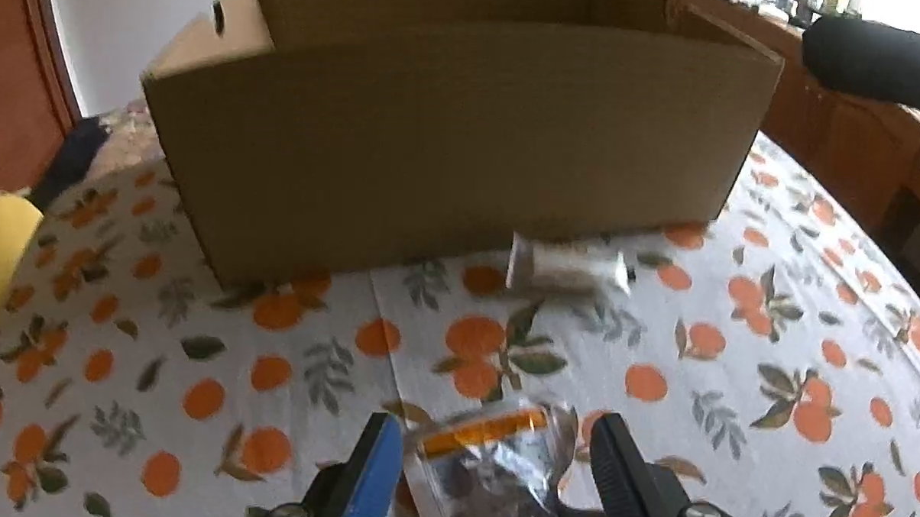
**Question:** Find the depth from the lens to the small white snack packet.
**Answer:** 229 millimeters

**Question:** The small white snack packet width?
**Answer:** 25 millimeters

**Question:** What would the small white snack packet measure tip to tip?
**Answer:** 64 millimeters

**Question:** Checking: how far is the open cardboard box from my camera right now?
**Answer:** 186 millimeters

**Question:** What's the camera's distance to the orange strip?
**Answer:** 171 millimeters

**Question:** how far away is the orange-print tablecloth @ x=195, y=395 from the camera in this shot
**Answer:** 176 millimeters

